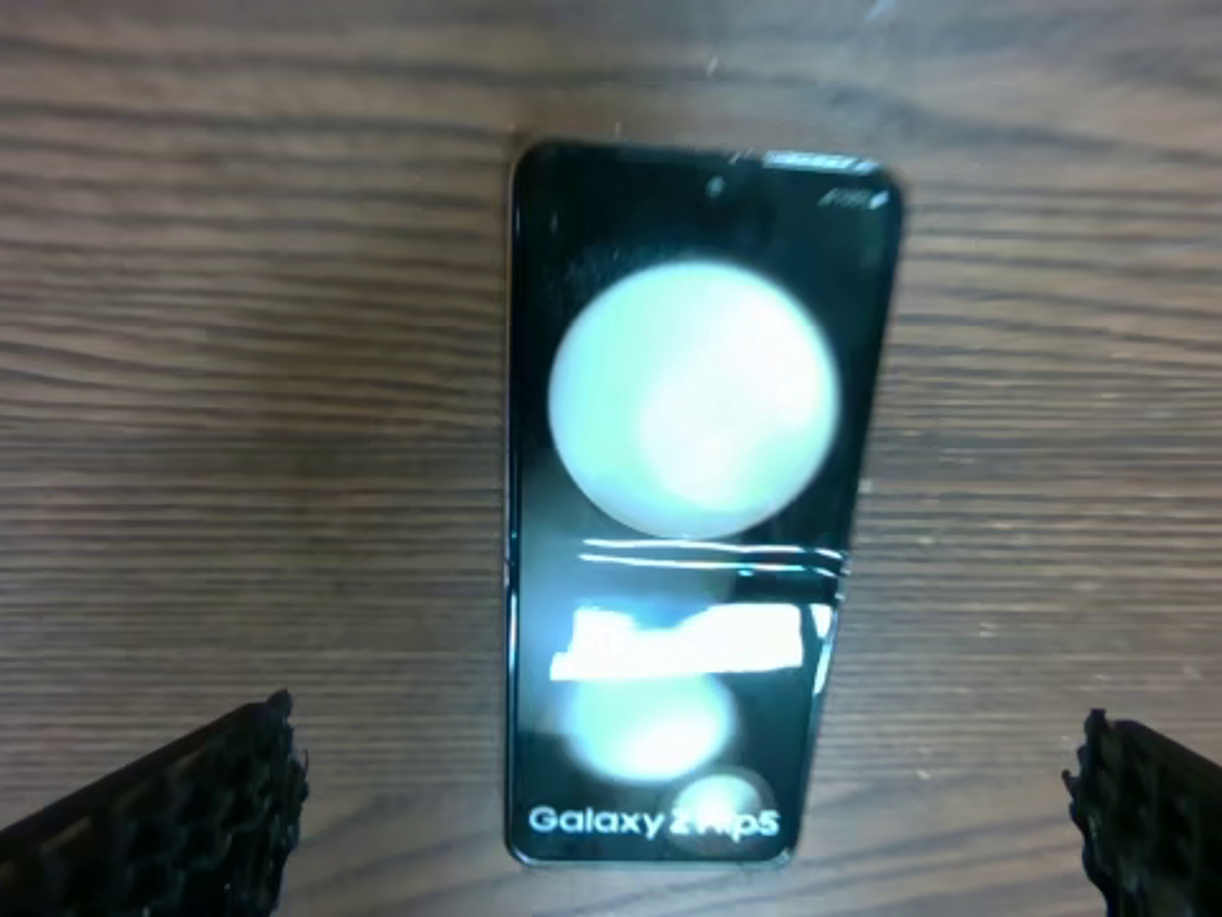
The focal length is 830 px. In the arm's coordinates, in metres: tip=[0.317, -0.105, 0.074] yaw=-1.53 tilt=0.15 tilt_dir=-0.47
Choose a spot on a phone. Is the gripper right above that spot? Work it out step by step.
Phone: at (696, 510)
Spot straight below the gripper: (666, 506)
Offset right in the picture: about 0.006 m
Offset up in the picture: about -0.001 m
Picture right, in the arm's axes = (cos(yaw), sin(yaw)) = (cos(-1.53), sin(-1.53)) = (0.041, -0.999)
Picture up, in the arm's axes = (-sin(yaw), cos(yaw)) = (0.999, 0.041)
Move = offset right * picture right + offset up * picture up = 0.006 * (0.041, -0.999) + (-0.001) * (0.999, 0.041) = (-0.001, -0.006) m
Goal = tip + move = (0.317, -0.105) + (-0.001, -0.006) = (0.316, -0.111) m
Distance to move = sqrt((-0.001)^2 + (-0.006)^2) = 0.006 m
Lined up (within 0.02 m)? 0.006 < 0.02, so yes
